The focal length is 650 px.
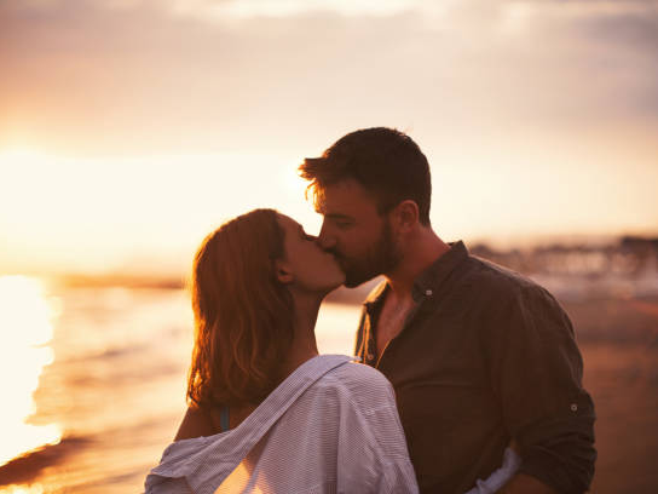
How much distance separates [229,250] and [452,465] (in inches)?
53.0

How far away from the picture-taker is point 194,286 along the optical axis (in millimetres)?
2748

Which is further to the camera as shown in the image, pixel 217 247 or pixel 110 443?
pixel 110 443

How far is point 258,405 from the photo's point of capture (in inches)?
96.2

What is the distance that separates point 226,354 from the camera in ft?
8.35

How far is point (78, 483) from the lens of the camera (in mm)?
6662

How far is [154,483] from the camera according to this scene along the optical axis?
234 cm

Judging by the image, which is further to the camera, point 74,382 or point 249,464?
point 74,382

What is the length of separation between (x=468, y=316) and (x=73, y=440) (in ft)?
23.3

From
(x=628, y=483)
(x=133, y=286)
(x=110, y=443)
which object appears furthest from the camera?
(x=133, y=286)

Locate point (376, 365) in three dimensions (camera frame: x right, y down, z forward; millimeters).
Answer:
(234, 579, 3209)

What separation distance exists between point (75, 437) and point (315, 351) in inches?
275

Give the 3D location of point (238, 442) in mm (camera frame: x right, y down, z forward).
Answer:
(-308, 667, 2224)

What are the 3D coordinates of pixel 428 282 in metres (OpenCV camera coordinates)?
(0.48, 0.17, 3.13)

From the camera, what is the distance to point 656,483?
20.2ft

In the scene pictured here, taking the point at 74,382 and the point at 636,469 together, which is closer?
the point at 636,469

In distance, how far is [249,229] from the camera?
2714 millimetres

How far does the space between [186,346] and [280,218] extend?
15.4 meters

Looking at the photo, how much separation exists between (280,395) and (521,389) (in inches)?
40.9

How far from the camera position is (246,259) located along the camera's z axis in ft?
8.71

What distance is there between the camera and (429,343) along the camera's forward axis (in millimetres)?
2964

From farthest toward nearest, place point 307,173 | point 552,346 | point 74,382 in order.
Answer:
point 74,382
point 307,173
point 552,346

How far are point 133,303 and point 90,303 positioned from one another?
286 centimetres
